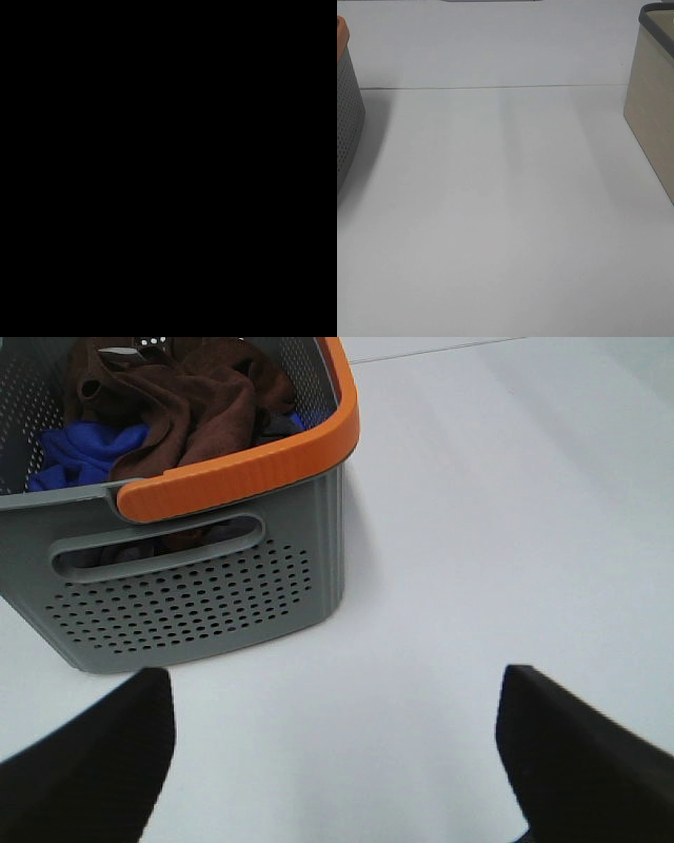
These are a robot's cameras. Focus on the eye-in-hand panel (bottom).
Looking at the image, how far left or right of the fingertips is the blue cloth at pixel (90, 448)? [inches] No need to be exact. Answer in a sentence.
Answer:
The left-right offset of the blue cloth at pixel (90, 448) with respect to the end effector is 8 inches to the left.
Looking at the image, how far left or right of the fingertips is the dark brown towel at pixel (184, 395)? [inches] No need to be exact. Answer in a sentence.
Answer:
The left-right offset of the dark brown towel at pixel (184, 395) with respect to the end effector is 5 inches to the left.
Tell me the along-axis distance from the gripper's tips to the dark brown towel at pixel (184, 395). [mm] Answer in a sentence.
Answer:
Along the tool axis, the dark brown towel at pixel (184, 395) sits beyond the tool tip by 394 millimetres.
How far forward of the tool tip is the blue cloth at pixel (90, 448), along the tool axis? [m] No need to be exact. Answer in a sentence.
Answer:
The remaining forward travel before the fingers are even with the blue cloth at pixel (90, 448) is 0.36 metres.
